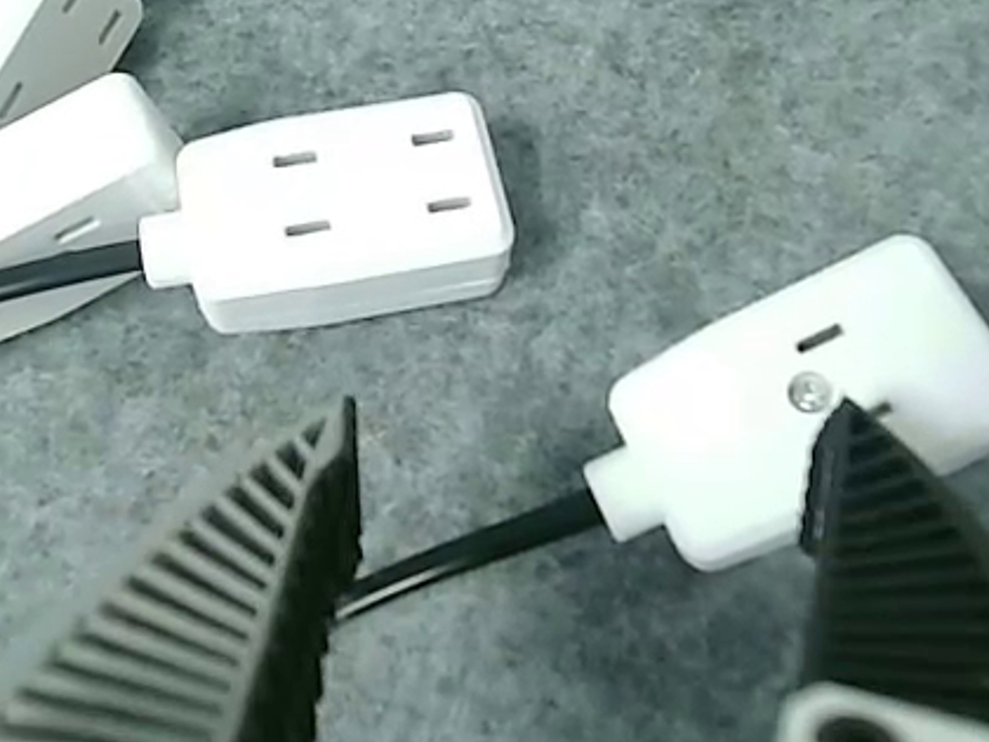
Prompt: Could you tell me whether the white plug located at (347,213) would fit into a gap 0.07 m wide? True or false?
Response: True.

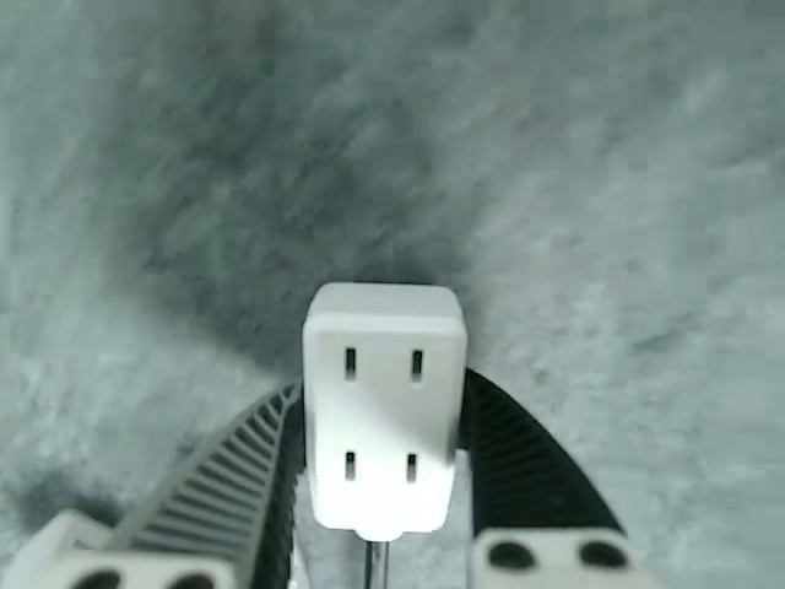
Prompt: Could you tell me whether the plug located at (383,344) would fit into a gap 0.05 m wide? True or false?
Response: True.

